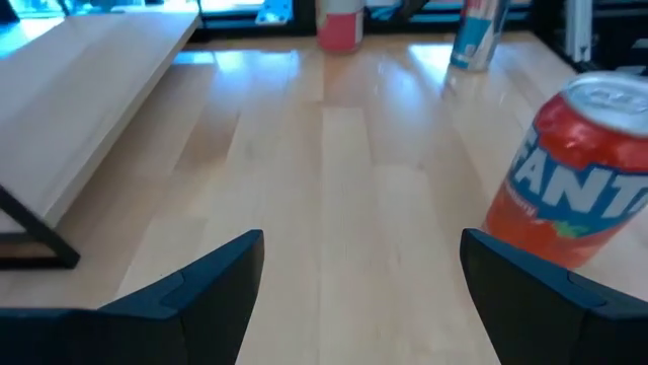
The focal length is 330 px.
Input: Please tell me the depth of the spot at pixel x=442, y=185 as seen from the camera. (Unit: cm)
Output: Around 28.6 cm
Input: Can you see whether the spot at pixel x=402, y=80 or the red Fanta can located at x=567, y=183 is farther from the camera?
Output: The spot at pixel x=402, y=80
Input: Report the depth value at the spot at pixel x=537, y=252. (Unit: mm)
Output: Around 197 mm
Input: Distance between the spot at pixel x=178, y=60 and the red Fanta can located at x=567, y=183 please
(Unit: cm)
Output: Around 48.3 cm
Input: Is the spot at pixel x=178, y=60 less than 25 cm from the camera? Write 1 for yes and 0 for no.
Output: 0
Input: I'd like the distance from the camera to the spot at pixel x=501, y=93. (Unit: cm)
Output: Around 38.8 cm
